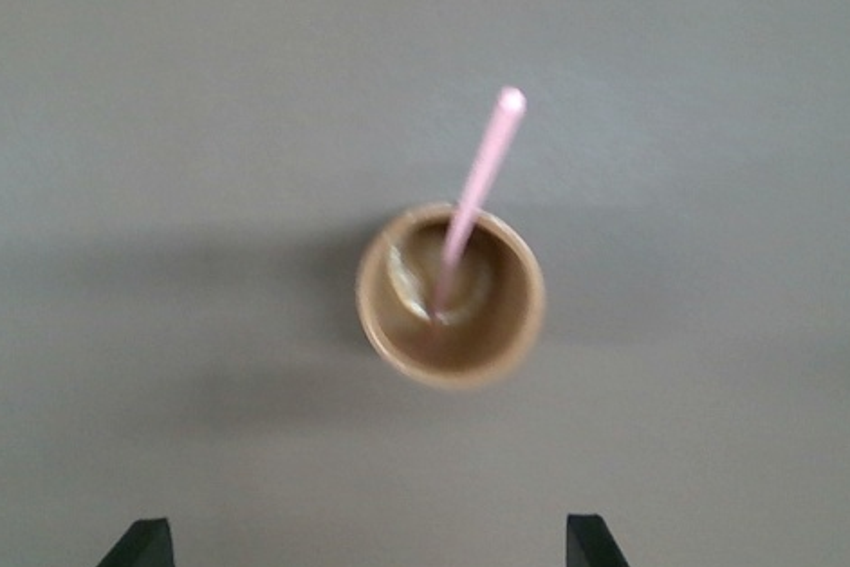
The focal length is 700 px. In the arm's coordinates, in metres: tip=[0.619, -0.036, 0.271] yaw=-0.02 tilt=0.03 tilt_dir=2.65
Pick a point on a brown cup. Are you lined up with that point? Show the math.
Brown cup: pixel (509, 318)
Going straight down, the gripper lands at: (401, 354)
Gap right in the image: about 0.055 m
Gap up in the image: about 0.019 m
Image right, in the arm's axes = (cos(yaw), sin(yaw)) = (cos(-0.02), sin(-0.02)) = (1.000, -0.020)
Image up, in the arm's axes = (-sin(yaw), cos(yaw)) = (0.020, 1.000)
Move = gap right * image right + gap up * image up = 0.055 * (1.000, -0.020) + 0.019 * (0.020, 1.000) = (0.055, 0.018) m
Goal = tip + move = (0.619, -0.036) + (0.055, 0.018) = (0.674, -0.018) m
Distance to move = sqrt(0.055^2 + 0.018^2) = 0.058 m
Lined up (within 0.02 m)? 0.058 >= 0.02, so no
